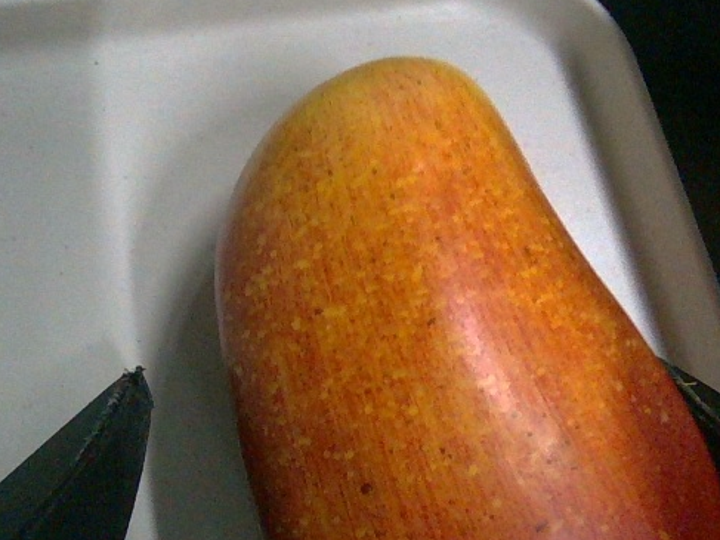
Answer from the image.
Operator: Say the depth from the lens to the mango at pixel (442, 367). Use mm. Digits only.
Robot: 64
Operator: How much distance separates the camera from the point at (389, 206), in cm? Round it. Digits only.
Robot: 7
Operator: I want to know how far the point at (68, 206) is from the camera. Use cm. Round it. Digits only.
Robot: 12
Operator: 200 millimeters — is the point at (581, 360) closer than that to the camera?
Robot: Yes
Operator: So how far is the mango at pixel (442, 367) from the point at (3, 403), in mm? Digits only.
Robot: 88
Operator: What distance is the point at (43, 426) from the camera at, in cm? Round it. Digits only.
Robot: 11
